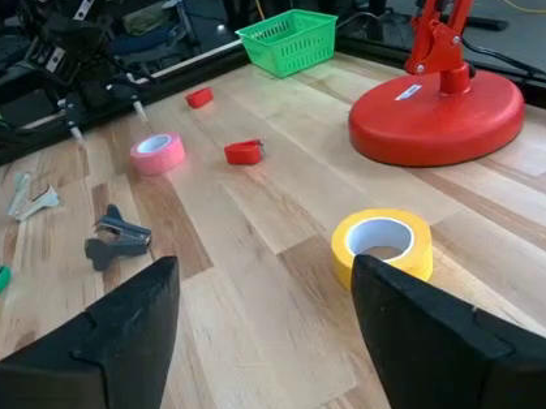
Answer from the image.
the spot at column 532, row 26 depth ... 2.74 m
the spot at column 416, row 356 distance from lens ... 0.08 m
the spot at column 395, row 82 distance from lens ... 0.45 m
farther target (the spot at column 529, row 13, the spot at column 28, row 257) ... the spot at column 529, row 13
